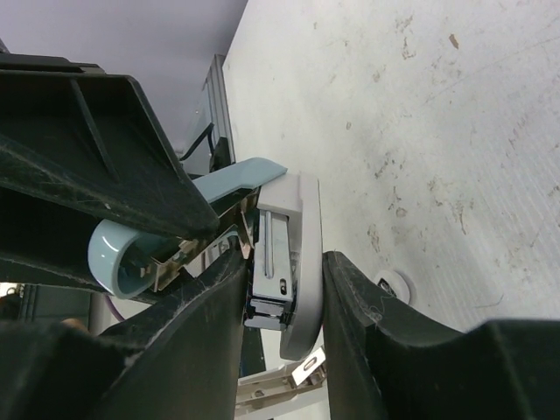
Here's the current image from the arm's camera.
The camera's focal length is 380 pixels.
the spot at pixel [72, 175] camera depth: 5 inches
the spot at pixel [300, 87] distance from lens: 16 inches
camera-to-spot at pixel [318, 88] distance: 15 inches
